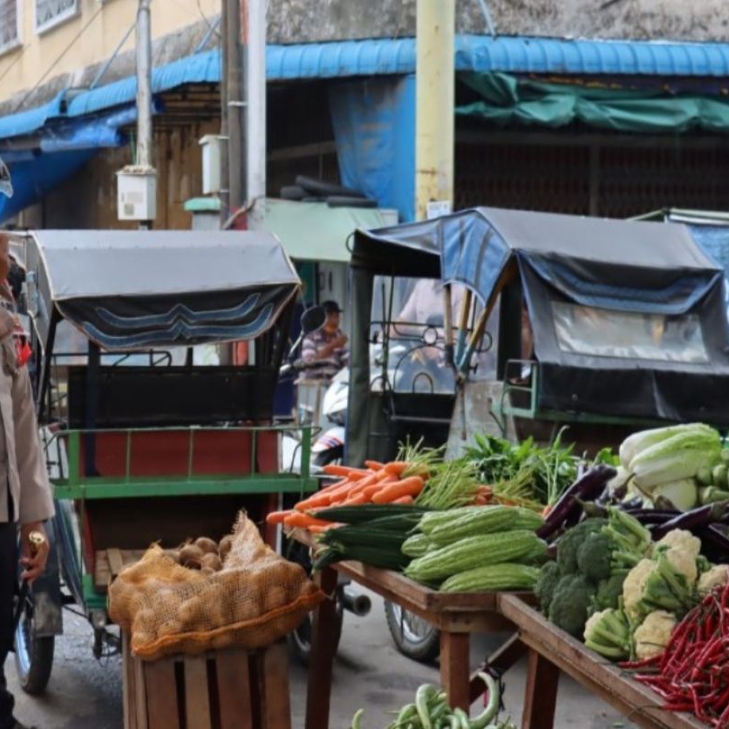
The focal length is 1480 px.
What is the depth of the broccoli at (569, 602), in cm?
389.6
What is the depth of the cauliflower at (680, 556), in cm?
378.1
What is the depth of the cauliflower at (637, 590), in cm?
375.0
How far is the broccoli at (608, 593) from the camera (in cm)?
383.2
